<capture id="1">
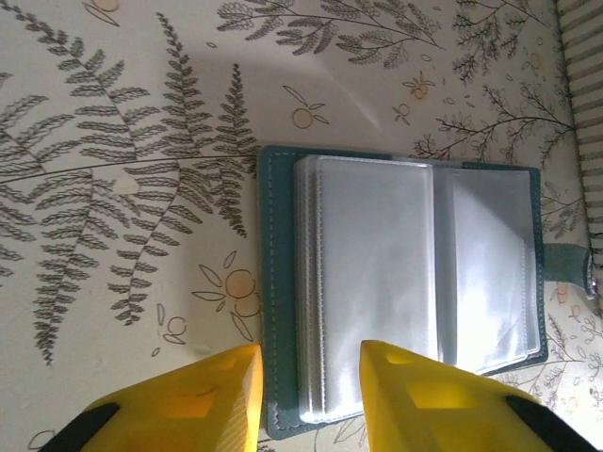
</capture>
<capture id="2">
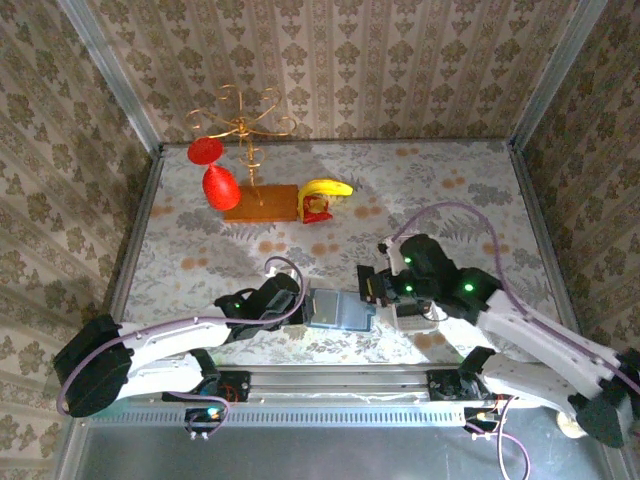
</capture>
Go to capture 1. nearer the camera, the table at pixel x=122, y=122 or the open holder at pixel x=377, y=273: the table
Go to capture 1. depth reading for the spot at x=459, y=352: 0.162 m
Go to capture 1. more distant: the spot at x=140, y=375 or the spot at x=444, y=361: the spot at x=444, y=361
